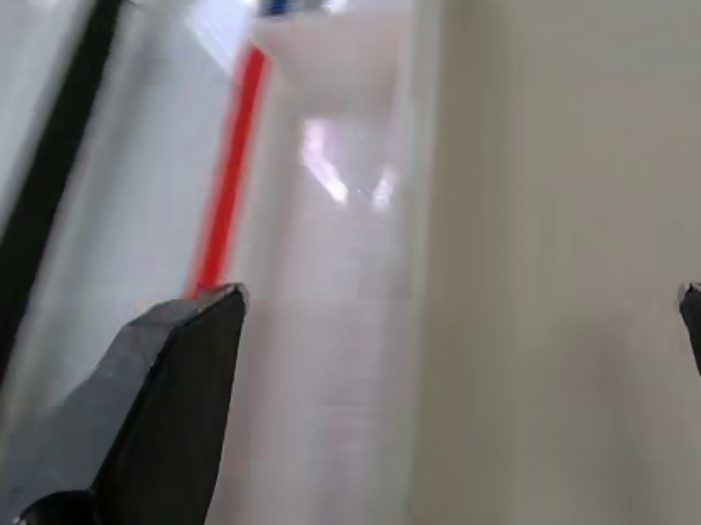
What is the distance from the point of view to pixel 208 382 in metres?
0.09

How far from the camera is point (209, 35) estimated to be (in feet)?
0.59

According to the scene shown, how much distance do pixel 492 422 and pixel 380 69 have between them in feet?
0.28

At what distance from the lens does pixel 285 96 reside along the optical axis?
0.529 ft

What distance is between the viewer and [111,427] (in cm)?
6.6

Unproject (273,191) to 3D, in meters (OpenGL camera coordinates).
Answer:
(-0.017, 0.016, -0.152)

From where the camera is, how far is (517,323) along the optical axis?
129 millimetres

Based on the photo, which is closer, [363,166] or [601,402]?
[601,402]

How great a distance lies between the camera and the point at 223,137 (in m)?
0.16

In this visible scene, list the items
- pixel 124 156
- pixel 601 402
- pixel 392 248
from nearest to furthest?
pixel 601 402, pixel 392 248, pixel 124 156

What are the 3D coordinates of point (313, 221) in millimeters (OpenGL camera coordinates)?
(-8, 9, -148)

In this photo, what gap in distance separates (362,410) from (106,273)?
0.07m

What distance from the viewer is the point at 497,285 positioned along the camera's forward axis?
5.28 inches

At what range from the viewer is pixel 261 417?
13.0 centimetres

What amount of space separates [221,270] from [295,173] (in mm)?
30

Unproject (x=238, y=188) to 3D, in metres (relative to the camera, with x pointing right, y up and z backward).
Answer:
(-0.024, 0.016, -0.147)

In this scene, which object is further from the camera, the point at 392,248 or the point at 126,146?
the point at 126,146

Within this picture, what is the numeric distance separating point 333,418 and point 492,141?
73 mm

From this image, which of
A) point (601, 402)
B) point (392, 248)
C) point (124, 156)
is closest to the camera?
point (601, 402)

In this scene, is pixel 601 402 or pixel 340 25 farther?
pixel 340 25

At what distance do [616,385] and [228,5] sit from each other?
0.459ft

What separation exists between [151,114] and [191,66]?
0.057ft

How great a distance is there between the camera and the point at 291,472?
12.4 cm
